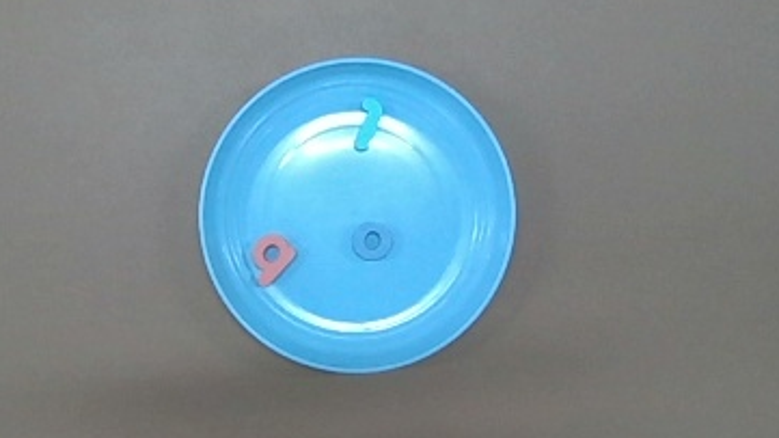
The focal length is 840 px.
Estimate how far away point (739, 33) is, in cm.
53.0
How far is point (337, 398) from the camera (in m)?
0.56
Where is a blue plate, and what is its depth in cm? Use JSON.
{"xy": [357, 188], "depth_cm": 54.1}
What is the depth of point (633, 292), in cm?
54.8
